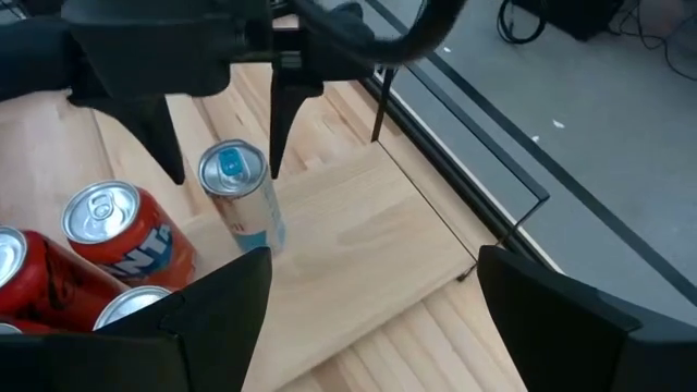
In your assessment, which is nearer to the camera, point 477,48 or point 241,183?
point 241,183

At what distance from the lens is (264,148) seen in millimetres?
507

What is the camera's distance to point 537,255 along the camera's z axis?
418 mm

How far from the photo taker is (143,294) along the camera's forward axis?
0.229m

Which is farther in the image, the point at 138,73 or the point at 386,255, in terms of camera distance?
the point at 386,255

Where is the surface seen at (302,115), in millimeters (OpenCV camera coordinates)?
(-66, -126, 542)

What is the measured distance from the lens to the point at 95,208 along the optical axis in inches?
10.25

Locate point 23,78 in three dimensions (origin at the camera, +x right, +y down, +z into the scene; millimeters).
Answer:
(-155, -58, 169)

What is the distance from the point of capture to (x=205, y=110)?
54.1cm

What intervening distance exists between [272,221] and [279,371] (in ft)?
0.446

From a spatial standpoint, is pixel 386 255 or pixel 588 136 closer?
pixel 386 255

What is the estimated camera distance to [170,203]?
45.4cm

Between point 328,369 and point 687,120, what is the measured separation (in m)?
2.260

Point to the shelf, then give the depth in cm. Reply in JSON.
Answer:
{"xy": [359, 240], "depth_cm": 39.1}

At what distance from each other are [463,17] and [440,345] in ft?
7.284

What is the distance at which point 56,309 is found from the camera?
0.263m

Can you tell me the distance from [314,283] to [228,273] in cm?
28.7

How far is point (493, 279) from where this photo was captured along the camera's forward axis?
0.320 ft
